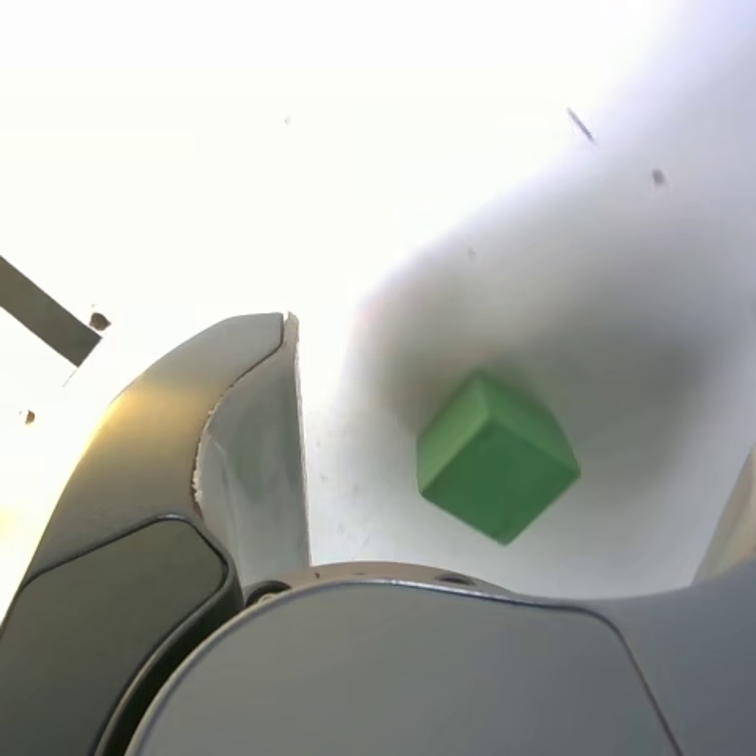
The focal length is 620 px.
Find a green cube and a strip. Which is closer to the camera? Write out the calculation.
Green cube: at (496, 457), depth ≈ 20.7 cm
Strip: at (27, 301), depth ≈ 25.6 cm
Comparison: 20.7 < 25.6
Closer to the camera: green cube
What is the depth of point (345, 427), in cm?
25.8
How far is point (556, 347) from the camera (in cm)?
22.9
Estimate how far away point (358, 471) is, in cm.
26.7
